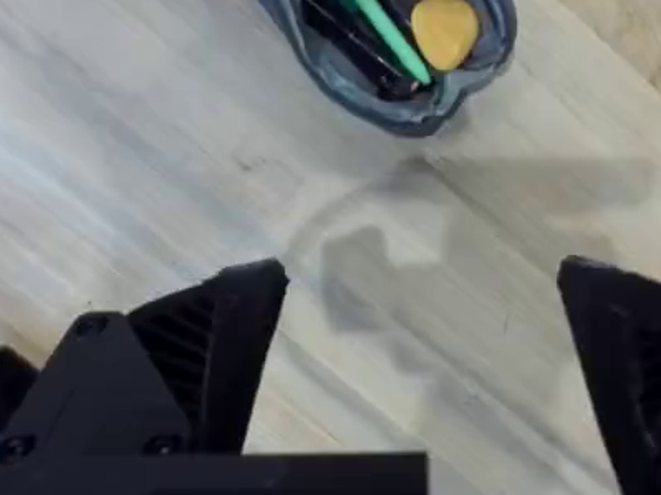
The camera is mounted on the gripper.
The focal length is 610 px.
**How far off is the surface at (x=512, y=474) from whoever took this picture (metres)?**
0.416

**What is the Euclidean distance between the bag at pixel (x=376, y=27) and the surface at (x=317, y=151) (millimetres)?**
88

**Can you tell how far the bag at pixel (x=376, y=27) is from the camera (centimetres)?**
34.9

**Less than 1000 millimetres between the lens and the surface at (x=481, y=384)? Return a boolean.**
true

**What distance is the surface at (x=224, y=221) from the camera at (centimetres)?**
41.2

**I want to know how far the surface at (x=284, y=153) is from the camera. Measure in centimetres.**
40.0

